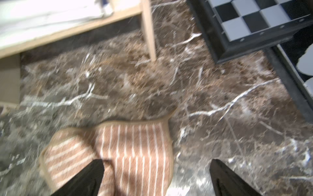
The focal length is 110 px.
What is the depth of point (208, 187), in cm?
19.0
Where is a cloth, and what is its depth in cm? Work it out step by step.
Position in the image: (132, 149)
Edges: (38, 163), (173, 154)
Size in the image = √((173 - 38)² + (163 - 154)²) = 135 px
Actual size ≈ 26.1 cm
Distance from the camera = focal length · actual size / size in the image = 110 · 26.1 / 135 = 21.3 cm
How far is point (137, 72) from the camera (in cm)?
24.5
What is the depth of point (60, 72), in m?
0.256
